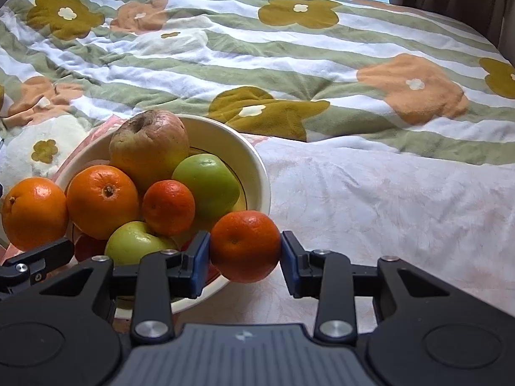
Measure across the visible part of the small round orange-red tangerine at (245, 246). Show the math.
True size ~ 3.2 cm
Edges: (245, 210), (245, 283)
Size in the image = 283 - 210 = 73 px
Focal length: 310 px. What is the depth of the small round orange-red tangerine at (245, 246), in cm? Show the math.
Depth = focal length * true size / size in the image = 310 * 3.2 / 73 = 13.6 cm
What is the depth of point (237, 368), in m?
0.047
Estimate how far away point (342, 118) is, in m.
0.582
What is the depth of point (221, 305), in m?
0.212
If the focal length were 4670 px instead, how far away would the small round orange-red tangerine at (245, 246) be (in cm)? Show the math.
Depth = focal length * true size / size in the image = 4670 * 3.2 / 73 = 204.7 cm
